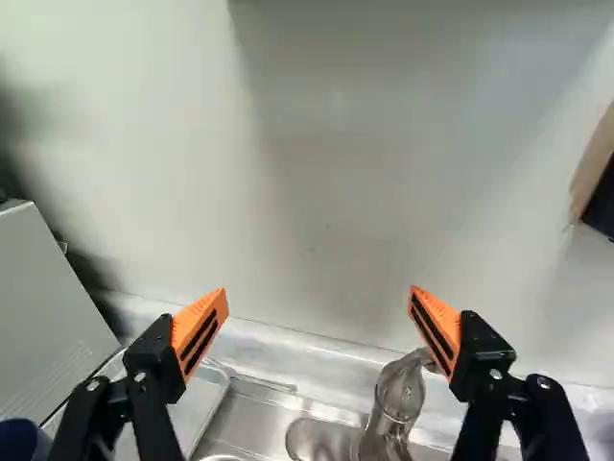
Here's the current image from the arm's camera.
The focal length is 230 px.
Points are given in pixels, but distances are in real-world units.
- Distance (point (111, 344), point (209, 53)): 49.7 cm
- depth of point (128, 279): 43.3 cm
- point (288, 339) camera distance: 38.1 cm
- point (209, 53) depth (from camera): 22.1 cm
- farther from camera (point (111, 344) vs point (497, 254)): Point (111, 344)
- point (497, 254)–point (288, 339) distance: 31.6 cm
